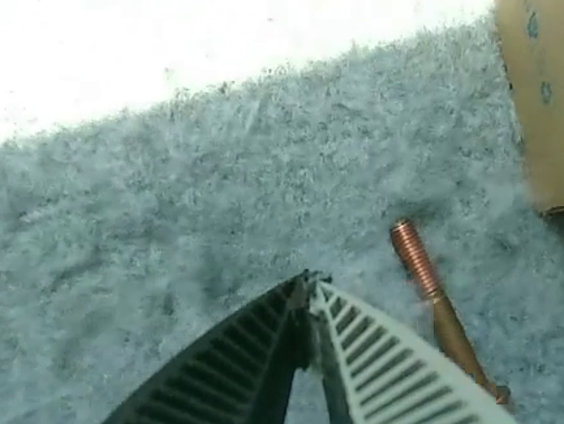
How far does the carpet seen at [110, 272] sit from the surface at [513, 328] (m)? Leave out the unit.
0.142

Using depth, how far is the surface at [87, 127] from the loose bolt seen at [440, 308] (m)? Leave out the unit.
0.137

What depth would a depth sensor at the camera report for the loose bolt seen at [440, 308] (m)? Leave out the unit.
0.198

